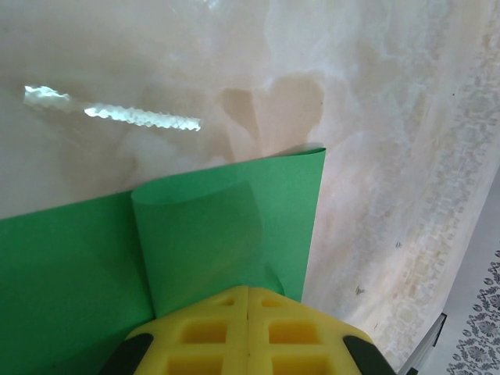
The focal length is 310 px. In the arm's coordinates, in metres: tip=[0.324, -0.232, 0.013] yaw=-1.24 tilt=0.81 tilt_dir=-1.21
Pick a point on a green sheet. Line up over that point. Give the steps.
Green sheet: pixel (211, 230)
Where the gripper would land: (244, 300)
Offset right in the image: about -0.011 m
Offset up in the image: about 0.030 m
Image right, in the arm's axes = (cos(yaw), sin(yaw)) = (cos(-1.24), sin(-1.24)) = (0.325, -0.946)
Image up, in the arm's axes = (-sin(yaw), cos(yaw)) = (0.946, 0.325)
Move = offset right * image right + offset up * image up = -0.011 * (0.325, -0.946) + 0.030 * (0.946, 0.325) = (0.025, 0.020) m
Goal = tip + move = (0.324, -0.232) + (0.025, 0.020) = (0.349, -0.212) m
Length of the move = sqrt(0.025^2 + 0.020^2) = 0.032 m
Already lined up (within 0.02 m)? 0.032 >= 0.02, so no
